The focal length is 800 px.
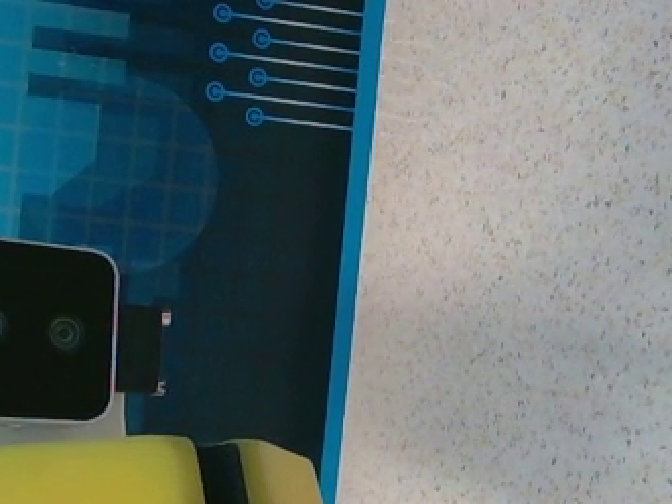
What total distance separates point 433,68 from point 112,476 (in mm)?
539

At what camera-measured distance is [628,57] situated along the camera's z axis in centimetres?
39.0

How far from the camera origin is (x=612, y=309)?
0.375 metres

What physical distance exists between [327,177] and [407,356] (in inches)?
10.08

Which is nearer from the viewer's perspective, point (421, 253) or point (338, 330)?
point (421, 253)

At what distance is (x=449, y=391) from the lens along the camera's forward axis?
51.1 cm

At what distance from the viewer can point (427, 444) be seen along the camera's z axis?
532mm

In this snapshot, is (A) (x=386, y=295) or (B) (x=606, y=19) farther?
(A) (x=386, y=295)

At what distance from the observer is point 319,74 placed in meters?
0.782

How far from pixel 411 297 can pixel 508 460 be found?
17.5 centimetres

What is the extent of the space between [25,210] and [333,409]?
34.1cm

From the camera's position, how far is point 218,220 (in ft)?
2.447

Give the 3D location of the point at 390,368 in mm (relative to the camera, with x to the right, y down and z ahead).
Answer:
(40, 88, 604)

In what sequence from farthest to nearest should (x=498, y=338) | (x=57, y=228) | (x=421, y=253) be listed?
(x=57, y=228) → (x=421, y=253) → (x=498, y=338)

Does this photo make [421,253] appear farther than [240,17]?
No

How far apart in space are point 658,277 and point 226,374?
46.9 centimetres

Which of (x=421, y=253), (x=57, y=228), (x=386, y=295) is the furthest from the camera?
(x=57, y=228)

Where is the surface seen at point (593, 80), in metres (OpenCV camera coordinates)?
(0.123, -0.082, 0.413)

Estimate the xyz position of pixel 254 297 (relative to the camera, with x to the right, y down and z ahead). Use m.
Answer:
(-0.078, 0.044, 0.754)

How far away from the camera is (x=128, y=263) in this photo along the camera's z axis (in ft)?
2.353

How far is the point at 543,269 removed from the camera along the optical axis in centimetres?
43.2

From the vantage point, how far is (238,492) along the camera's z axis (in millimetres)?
99

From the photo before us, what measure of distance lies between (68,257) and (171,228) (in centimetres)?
55.6
